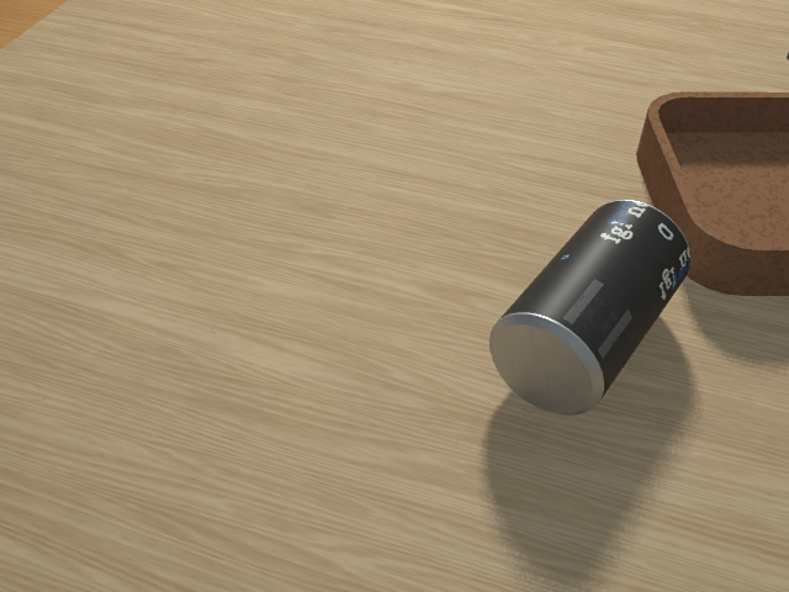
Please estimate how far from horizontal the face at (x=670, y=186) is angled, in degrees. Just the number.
88
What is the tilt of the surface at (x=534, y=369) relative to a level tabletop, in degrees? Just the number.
90
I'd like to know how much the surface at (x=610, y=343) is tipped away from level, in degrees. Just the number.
53
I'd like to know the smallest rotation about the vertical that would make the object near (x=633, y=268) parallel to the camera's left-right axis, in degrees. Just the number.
54
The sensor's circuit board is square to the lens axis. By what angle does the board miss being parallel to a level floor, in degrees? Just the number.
45
